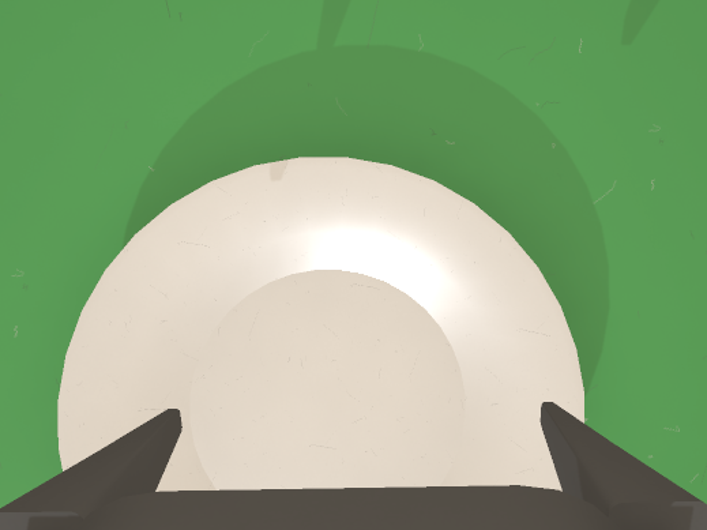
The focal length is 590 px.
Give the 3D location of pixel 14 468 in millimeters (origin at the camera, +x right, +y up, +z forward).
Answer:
(-121, -72, 221)

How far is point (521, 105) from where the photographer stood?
0.212m

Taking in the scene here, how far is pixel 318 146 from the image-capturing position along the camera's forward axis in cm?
21.5

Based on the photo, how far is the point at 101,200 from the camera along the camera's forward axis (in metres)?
0.217

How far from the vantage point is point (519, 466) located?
0.202 meters

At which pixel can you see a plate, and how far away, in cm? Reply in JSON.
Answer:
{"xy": [324, 337], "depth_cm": 21.2}

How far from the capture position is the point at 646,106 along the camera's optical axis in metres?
0.210

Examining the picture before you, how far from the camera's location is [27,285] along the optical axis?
0.718ft

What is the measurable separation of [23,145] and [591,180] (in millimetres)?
206

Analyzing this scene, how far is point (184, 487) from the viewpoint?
21.2 cm

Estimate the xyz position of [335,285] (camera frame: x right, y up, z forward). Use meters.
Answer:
(-0.006, -0.007, 0.212)

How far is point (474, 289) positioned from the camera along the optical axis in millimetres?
202

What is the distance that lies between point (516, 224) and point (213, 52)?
0.127m
